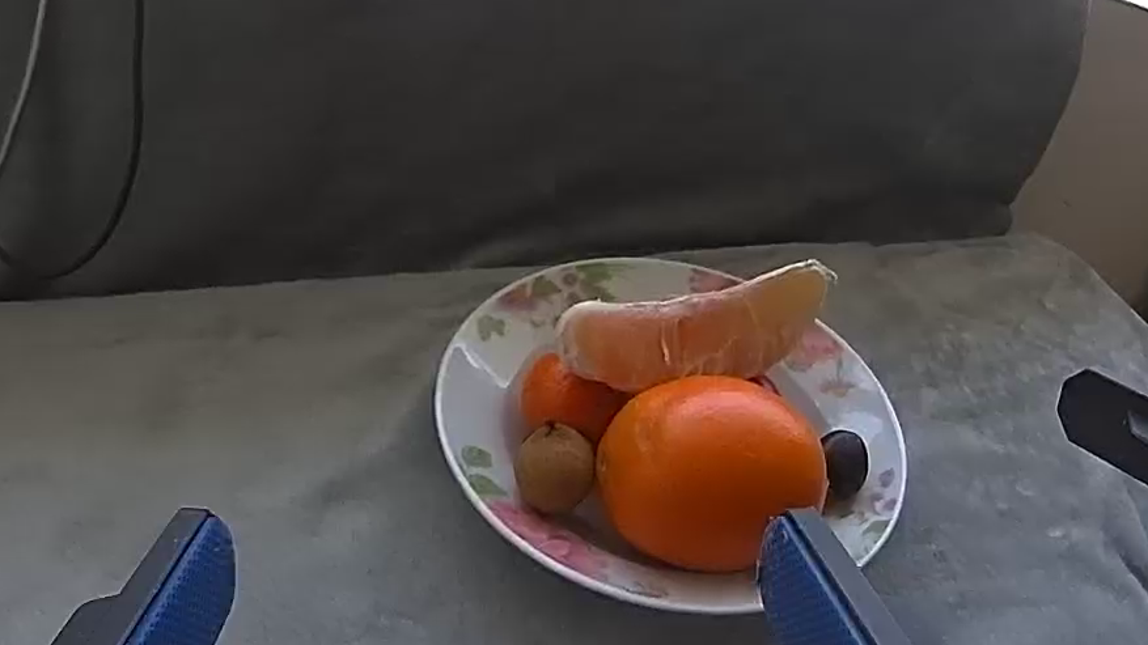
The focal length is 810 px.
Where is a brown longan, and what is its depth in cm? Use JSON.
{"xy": [554, 467], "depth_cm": 25.1}
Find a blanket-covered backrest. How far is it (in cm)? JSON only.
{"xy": [384, 60], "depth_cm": 34.4}
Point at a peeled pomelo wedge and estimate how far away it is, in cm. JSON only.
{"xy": [698, 322], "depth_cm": 27.8}
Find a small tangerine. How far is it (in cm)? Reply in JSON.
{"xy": [560, 395], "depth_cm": 27.7}
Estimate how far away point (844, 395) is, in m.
0.308
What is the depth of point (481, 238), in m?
0.417
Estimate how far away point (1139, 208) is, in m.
0.571
